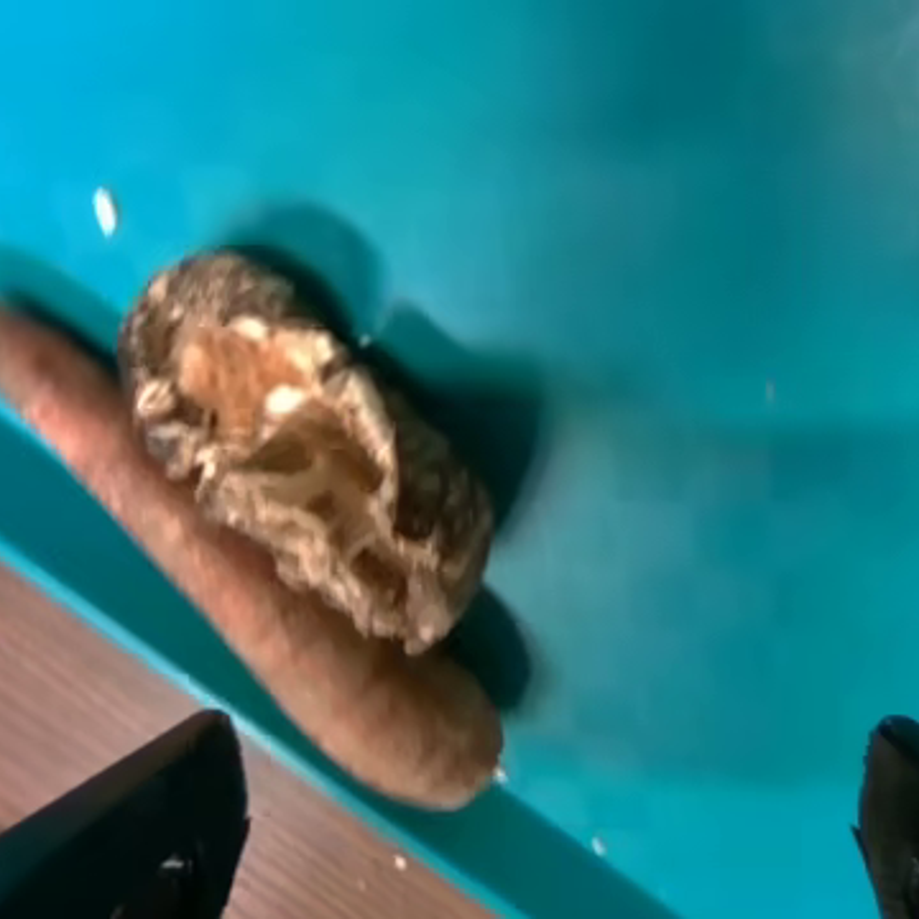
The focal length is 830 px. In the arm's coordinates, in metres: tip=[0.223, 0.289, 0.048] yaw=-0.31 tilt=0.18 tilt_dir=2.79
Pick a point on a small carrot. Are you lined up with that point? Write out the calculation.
Small carrot: pixel (381, 703)
Spot straight below the gripper: (604, 539)
Offset right in the image ≈ -0.033 m
Offset up in the image ≈ -0.022 m
Image right, in the arm's axes = (cos(yaw), sin(yaw)) = (cos(-0.31), sin(-0.31)) = (0.952, -0.305)
Image up, in the arm's axes = (-sin(yaw), cos(yaw)) = (0.305, 0.952)
Move = offset right * image right + offset up * image up = -0.033 * (0.952, -0.305) + (-0.022) * (0.305, 0.952) = (-0.038, -0.011) m
Goal = tip + move = (0.223, 0.289) + (-0.038, -0.011) = (0.185, 0.278) m
Length of the move = sqrt((-0.038)^2 + (-0.011)^2) = 0.040 m
Lined up (within 0.02 m)? 0.040 >= 0.02, so no
